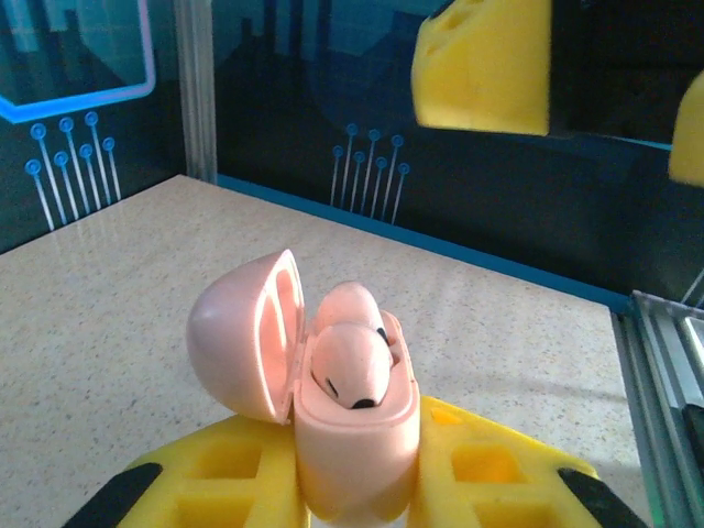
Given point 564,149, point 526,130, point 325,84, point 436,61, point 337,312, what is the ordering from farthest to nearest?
1. point 325,84
2. point 564,149
3. point 526,130
4. point 436,61
5. point 337,312

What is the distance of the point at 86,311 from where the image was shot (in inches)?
17.35

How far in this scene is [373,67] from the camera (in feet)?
1.970

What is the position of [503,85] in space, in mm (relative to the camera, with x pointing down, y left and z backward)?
(-56, -48, -134)

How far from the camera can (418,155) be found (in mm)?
636

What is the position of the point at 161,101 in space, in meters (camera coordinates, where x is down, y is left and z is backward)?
(-0.252, 0.297, -0.662)

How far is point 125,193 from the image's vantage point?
65.0 centimetres

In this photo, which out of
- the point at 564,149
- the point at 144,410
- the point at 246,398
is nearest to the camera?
the point at 246,398

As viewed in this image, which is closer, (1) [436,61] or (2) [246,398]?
(2) [246,398]

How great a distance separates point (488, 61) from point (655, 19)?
54 millimetres

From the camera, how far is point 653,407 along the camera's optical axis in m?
0.446

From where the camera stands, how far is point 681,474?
1.242 ft

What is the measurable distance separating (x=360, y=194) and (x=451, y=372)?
35.8 cm

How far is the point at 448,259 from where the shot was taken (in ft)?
2.037

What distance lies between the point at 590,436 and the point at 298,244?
40.7 centimetres

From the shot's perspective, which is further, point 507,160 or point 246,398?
point 507,160

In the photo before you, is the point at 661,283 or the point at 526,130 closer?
the point at 526,130

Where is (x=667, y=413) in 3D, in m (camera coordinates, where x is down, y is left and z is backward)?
(0.151, -0.319, -0.429)

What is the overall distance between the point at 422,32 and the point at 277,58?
57.8 cm

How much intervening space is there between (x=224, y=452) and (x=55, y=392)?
378 millimetres

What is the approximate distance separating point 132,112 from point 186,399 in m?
0.456

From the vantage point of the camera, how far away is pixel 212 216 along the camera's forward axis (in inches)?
25.16

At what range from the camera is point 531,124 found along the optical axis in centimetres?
14.7
